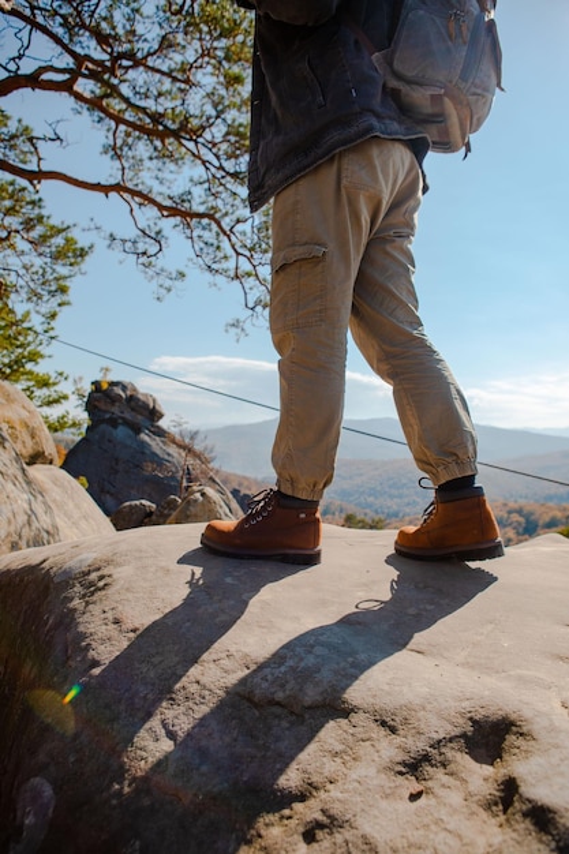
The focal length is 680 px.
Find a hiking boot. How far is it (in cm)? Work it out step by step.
Position in the image: (269, 532)
Edges: (202, 534), (319, 531)
Apparent span = sqrt((319 - 202)^2 + (534 - 531)^2) = 117 px
Physical span ≈ 28.0 cm
Depth = focal length * physical span / apparent span = 680 * 28.0 / 117 = 162.7 cm
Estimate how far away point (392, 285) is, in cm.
169.9
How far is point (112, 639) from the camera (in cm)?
122.4
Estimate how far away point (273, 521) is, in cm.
160.4
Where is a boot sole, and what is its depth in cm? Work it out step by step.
Position in the image: (266, 555)
Edges: (202, 545), (319, 560)
Apparent span = sqrt((319 - 202)^2 + (560 - 545)^2) = 118 px
Physical span ≈ 28.3 cm
Depth = focal length * physical span / apparent span = 680 * 28.3 / 118 = 163.1 cm
